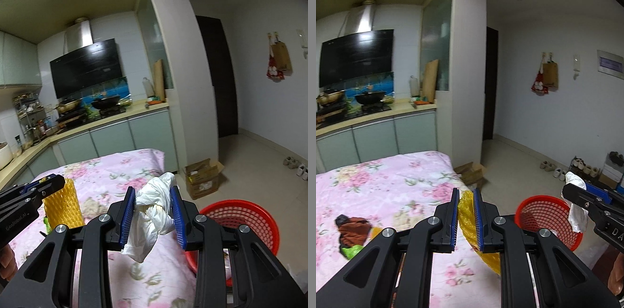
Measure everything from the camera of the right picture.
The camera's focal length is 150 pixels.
estimated 3D distance, the surface at column 529, row 131 to the pink floral quilt at pixel column 369, row 185 - 216 cm
the surface at column 499, row 105 ↔ the surface at column 547, row 107 distance - 89 cm
the surface at column 460, row 238 z-depth - 25 cm
more remote of the pink floral quilt at pixel column 369, row 185 and the surface at column 530, row 43 - The surface at column 530, row 43
front-most of the surface at column 369, row 236, the surface at column 547, row 107 - The surface at column 369, row 236
the surface at column 534, row 141 vs the surface at column 499, row 105 closest - The surface at column 534, row 141
